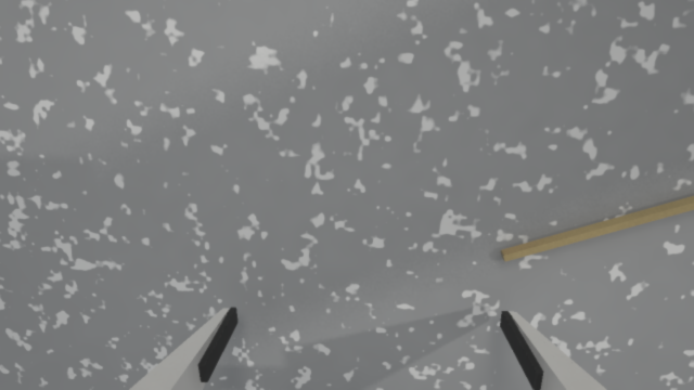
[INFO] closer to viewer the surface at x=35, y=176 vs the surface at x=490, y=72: The surface at x=490, y=72
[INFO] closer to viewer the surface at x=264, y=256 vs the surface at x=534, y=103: The surface at x=534, y=103
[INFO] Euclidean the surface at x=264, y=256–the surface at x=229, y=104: 0.05 m
